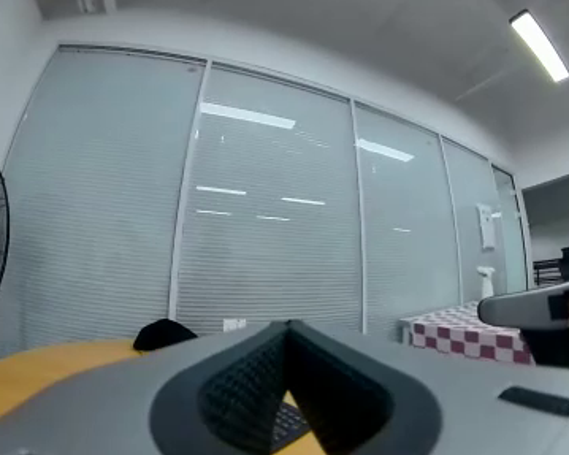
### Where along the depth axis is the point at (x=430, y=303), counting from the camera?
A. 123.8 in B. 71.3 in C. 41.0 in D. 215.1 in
B. 71.3 in

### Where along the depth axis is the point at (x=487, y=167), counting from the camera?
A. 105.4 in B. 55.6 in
A. 105.4 in

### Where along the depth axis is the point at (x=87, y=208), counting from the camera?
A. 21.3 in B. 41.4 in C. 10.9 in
B. 41.4 in

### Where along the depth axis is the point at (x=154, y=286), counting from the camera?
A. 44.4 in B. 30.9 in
A. 44.4 in

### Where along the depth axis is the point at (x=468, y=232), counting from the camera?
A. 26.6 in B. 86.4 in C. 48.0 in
B. 86.4 in

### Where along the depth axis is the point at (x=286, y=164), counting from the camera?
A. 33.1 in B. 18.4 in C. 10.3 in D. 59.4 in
D. 59.4 in

